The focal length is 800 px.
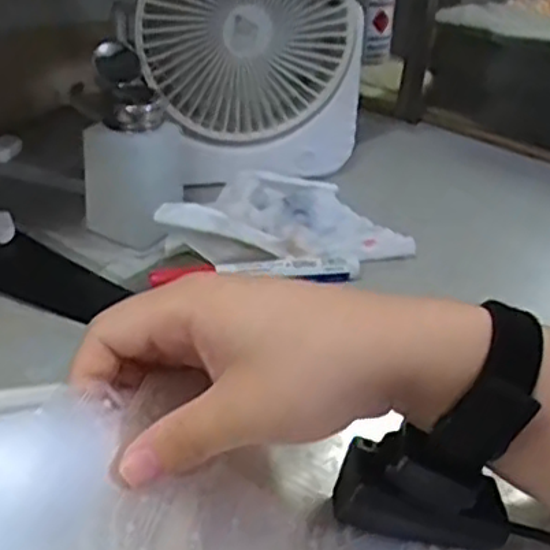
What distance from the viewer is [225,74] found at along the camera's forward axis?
61.9cm

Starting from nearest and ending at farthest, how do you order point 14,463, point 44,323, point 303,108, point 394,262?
point 14,463
point 44,323
point 394,262
point 303,108

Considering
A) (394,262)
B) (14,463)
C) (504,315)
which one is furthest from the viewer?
(394,262)

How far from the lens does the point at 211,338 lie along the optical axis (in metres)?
0.296

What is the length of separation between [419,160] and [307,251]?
24.4cm

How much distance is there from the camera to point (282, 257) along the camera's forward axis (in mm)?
535

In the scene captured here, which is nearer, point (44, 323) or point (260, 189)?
point (44, 323)

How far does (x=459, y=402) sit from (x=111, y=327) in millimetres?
136

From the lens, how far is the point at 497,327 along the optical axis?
30.2 cm

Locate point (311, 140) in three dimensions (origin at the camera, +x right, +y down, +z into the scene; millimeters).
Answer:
(30, -112, 661)

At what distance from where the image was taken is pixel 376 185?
2.407ft

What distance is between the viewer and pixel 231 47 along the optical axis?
0.600 metres

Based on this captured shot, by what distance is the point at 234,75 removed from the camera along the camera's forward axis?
0.615 metres

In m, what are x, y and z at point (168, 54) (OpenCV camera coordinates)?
(-0.083, -0.173, 0.623)

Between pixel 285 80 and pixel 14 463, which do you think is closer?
pixel 14 463

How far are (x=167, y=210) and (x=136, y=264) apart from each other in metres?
0.045

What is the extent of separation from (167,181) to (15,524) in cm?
32.6

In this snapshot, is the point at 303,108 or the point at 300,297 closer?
the point at 300,297

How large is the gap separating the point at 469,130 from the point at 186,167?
337 millimetres

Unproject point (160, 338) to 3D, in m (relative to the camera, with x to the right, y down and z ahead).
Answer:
(-0.044, 0.024, 0.307)

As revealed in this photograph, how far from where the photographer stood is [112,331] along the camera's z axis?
0.308m

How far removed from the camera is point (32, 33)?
0.737 meters

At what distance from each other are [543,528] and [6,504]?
229 mm
